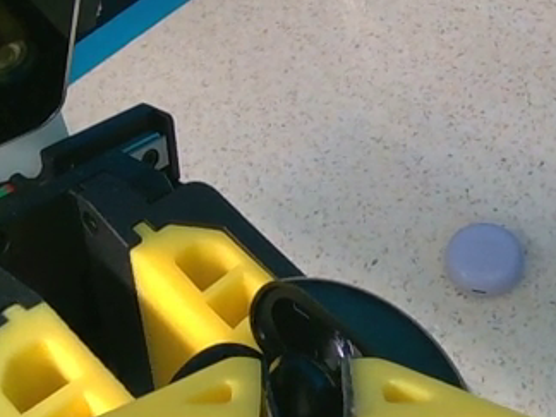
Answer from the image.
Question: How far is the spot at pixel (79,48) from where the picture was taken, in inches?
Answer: Approximately 29.3 inches.

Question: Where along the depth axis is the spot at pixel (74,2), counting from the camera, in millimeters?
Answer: Looks like 110 millimeters.

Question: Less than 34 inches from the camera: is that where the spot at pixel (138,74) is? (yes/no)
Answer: Yes

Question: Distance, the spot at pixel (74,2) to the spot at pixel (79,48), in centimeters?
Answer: That's roughly 67.7 centimeters.

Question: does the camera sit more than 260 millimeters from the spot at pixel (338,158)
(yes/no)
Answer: Yes

